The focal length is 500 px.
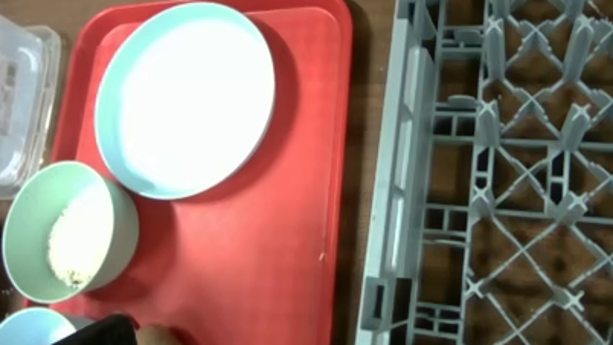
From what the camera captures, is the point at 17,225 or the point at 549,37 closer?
the point at 549,37

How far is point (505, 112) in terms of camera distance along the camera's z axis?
35.4 cm

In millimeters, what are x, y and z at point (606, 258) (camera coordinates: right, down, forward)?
(189, 55, 291)

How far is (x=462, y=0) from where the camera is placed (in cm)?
38.8

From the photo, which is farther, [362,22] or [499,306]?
[362,22]

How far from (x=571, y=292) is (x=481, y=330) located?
0.067m

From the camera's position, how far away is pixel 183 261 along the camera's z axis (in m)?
0.445

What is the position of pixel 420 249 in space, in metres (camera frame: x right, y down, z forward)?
(0.083, 0.056, 0.353)

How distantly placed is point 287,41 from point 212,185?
14.3 centimetres

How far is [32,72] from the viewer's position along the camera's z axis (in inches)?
21.51

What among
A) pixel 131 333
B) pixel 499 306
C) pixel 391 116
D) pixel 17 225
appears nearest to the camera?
pixel 131 333

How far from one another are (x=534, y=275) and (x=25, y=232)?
0.435 m

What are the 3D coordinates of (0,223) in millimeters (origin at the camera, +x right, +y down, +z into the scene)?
(-304, 51, 540)

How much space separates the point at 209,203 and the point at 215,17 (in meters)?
0.171

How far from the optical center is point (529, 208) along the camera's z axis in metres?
0.334

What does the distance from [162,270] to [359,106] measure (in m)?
0.223

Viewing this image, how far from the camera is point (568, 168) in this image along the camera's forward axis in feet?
1.058

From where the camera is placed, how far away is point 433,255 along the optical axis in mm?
358

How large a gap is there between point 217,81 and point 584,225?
1.085 ft

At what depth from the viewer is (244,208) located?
16.98 inches

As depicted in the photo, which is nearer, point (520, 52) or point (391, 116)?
point (391, 116)

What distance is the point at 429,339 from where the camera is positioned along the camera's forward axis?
0.347m

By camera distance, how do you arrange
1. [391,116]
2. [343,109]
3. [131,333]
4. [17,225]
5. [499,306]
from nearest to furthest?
1. [131,333]
2. [391,116]
3. [499,306]
4. [343,109]
5. [17,225]
